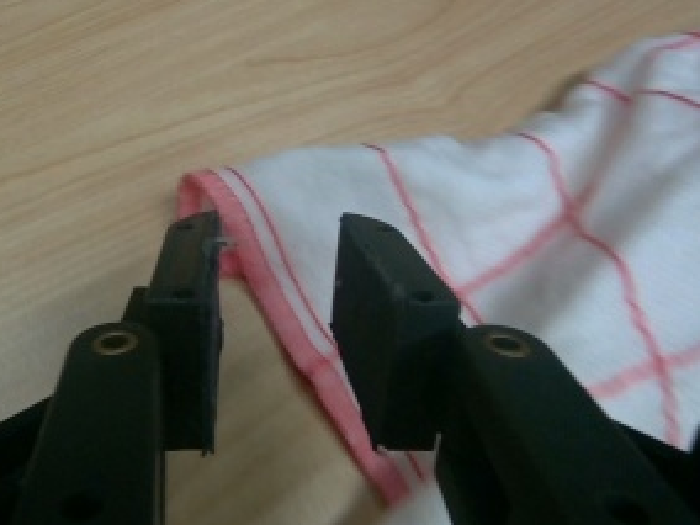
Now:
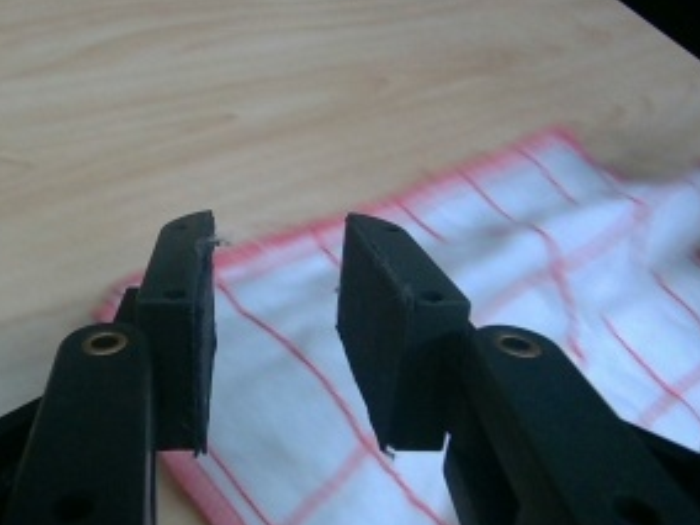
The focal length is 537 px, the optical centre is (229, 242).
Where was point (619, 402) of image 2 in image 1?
[694, 214]
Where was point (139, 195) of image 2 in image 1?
[118, 46]
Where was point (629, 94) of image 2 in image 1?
out of view
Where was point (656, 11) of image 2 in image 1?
out of view
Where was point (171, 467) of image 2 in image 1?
hidden
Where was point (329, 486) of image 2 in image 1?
hidden
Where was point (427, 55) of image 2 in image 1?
out of view
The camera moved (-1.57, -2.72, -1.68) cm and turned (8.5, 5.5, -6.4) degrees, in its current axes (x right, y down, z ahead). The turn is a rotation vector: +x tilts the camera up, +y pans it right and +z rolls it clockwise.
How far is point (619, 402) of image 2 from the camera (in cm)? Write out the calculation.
Same point in image 1: (694, 214)
Lens distortion: small
Without the rotation = (694, 214) rotated by (-8.5, -5.5, 6.4) degrees = (610, 339)
Parallax in y = 339 - 402 = -63 px
Pixels from centre = 339 - 242 = 97 px
Depth = (focal length * move down - pixels from centre * move ahead) / parallax = (537 * (-2.72) - 97 * (-1.68)) / (-63) = (-1460.64 - (-162.96)) / (-63) = -1297.68 / (-63) = 20.6 cm
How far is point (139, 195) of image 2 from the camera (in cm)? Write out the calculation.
Same point in image 1: (118, 46)
Lens distortion: small
Without the rotation = (118, 46) rotated by (-8.5, -5.5, 6.4) degrees = (87, 115)
Parallax in y = 115 - 195 = -80 px
Pixels from centre = 115 - 242 = -127 px
Depth = (focal length * move down - pixels from centre * move ahead) / parallax = (537 * (-2.72) - (-127) * (-1.68)) / (-80) = (-1460.64 - 213.36) / (-80) = -1674 / (-80) = 20.9 cm
